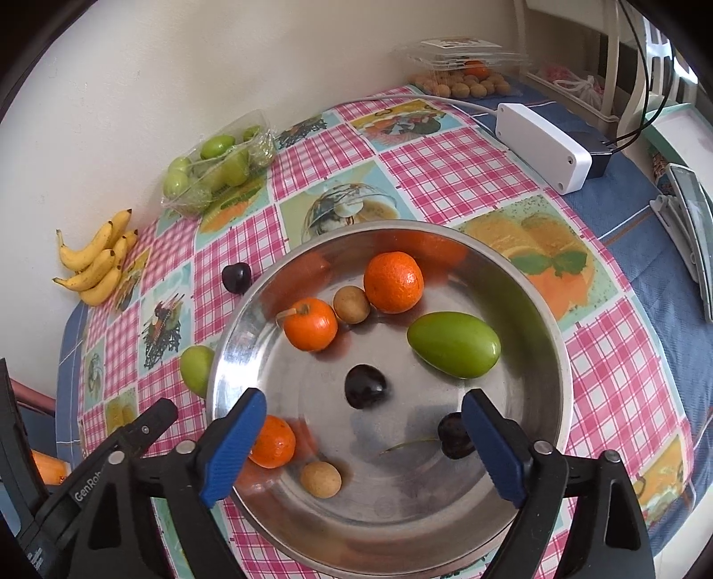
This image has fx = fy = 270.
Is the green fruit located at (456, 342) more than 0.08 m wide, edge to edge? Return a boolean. false
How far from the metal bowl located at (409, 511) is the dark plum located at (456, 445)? 0.06 m
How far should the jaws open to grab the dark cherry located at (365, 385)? 0.03 m
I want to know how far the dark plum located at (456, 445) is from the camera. 0.13 m
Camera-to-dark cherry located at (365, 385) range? 0.16 m
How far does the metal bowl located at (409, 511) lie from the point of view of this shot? 0.14 m
